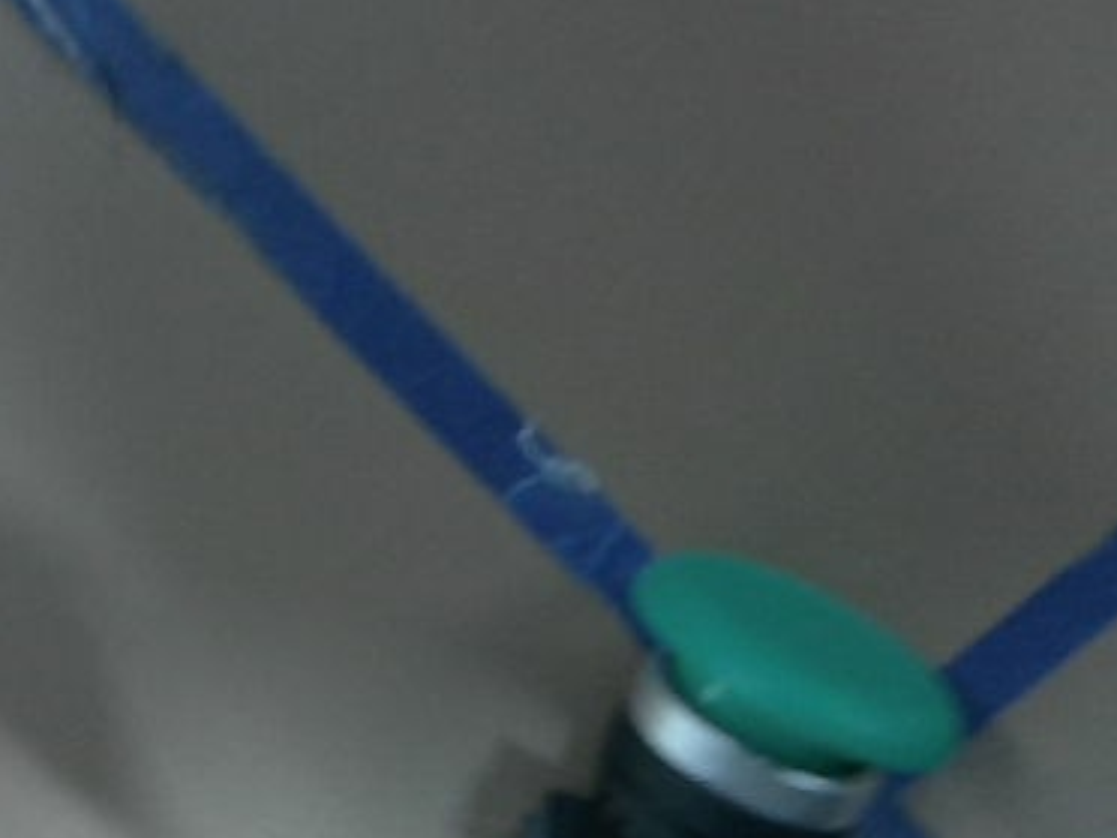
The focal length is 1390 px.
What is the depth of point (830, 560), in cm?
17.7
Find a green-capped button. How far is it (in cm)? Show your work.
Position in the image: (788, 668)
Endpoints: (635, 594), (949, 751)
Size in pixels = √((949 − 635)² + (751 − 594)²) = 351 px
Real size ≈ 3.7 cm
Distance = focal length × real size ÷ size in pixels = 1390 × 3.7 ÷ 351 = 14.7 cm
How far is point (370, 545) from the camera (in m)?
0.178
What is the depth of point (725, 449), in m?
0.174
